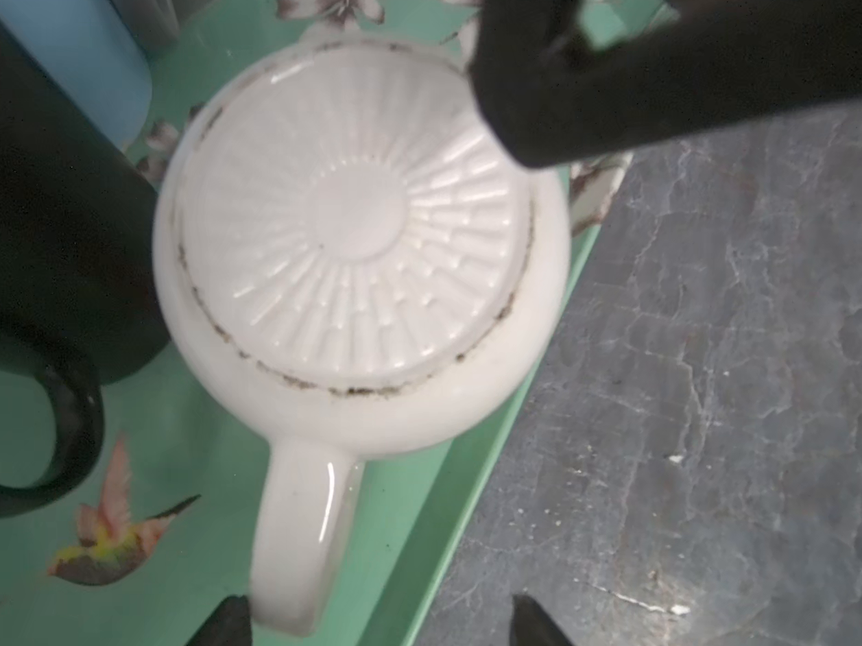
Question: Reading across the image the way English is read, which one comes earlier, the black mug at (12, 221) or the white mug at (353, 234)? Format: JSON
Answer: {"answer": "the black mug"}

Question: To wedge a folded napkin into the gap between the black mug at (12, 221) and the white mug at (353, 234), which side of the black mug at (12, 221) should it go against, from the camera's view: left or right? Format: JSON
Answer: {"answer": "right"}

